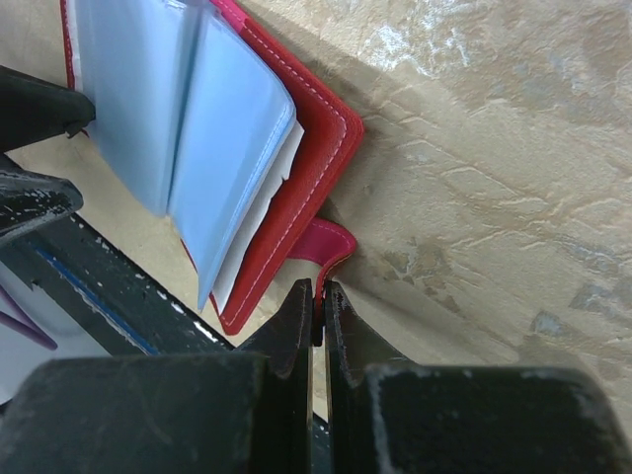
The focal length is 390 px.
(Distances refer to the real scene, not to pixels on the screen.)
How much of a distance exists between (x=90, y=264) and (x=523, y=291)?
27.1 centimetres

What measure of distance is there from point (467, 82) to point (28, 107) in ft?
0.604

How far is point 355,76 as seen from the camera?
0.394 ft

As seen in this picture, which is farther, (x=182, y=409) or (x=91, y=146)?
(x=91, y=146)

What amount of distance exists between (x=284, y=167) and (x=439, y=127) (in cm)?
4.8

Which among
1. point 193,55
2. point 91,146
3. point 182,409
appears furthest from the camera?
point 91,146

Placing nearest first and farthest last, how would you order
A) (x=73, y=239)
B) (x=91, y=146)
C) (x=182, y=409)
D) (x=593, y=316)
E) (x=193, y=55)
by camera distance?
(x=182, y=409) < (x=593, y=316) < (x=193, y=55) < (x=91, y=146) < (x=73, y=239)

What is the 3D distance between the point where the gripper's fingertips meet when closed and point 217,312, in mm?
45

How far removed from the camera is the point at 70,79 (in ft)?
0.617

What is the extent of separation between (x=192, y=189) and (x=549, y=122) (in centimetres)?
12.7

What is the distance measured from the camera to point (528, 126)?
3.99 inches

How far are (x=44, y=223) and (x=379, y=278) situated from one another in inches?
5.15

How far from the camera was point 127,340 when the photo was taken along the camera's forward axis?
0.274 meters

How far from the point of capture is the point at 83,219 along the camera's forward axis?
256 millimetres

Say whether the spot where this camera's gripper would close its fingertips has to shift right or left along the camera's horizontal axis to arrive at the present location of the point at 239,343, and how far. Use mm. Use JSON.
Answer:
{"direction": "left", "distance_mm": 46}

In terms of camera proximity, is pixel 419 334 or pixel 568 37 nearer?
pixel 568 37

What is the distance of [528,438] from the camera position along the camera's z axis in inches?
1.17

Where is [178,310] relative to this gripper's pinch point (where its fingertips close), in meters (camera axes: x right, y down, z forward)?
(-0.086, 0.023, 0.083)

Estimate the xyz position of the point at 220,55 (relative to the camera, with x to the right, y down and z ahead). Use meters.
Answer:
(-0.034, -0.062, 0.127)

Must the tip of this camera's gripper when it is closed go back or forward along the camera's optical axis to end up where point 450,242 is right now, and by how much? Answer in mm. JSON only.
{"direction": "back", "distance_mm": 23}

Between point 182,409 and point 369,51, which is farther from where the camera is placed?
point 369,51

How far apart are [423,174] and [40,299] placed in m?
0.370

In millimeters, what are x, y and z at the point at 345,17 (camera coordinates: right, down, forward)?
(6, -67, 114)

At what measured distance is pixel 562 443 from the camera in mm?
30

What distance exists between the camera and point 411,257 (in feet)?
0.447

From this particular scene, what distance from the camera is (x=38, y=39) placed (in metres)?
0.199

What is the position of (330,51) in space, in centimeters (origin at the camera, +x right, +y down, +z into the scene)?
(0.2, -6.0, 12.1)
